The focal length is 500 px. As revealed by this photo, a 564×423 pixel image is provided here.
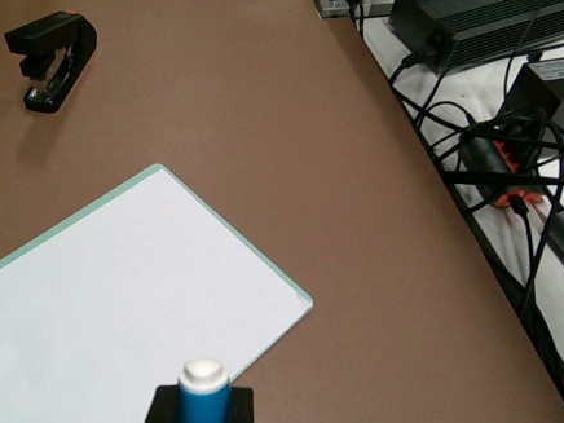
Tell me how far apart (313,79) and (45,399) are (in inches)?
18.05

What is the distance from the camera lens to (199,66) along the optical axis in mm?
619

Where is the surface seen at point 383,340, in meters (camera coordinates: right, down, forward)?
(0.085, 0.110, 0.426)

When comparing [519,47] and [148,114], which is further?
[519,47]

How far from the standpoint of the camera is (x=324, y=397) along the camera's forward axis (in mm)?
390

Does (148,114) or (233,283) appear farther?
(148,114)

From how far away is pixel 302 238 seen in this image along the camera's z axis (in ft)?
1.575

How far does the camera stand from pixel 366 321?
1.427 ft

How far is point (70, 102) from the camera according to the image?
558mm

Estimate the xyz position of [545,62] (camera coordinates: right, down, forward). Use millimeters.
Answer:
(280, -159, 567)

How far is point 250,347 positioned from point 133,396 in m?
0.100

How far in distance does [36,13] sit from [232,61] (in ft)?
0.905

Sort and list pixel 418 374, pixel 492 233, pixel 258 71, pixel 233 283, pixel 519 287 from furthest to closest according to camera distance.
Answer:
pixel 258 71 → pixel 492 233 → pixel 519 287 → pixel 233 283 → pixel 418 374

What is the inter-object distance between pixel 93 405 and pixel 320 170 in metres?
0.316

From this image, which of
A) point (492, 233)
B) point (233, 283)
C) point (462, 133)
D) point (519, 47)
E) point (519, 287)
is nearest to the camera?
point (233, 283)

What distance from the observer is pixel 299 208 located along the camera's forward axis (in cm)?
50.2

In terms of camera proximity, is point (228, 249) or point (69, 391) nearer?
point (69, 391)

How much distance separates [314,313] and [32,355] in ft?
0.770

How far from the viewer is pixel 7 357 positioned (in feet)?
1.227

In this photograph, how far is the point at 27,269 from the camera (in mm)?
424

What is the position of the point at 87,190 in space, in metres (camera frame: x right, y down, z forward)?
(-0.194, -0.021, 0.486)

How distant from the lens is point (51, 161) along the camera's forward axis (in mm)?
504

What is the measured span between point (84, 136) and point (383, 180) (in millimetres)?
322
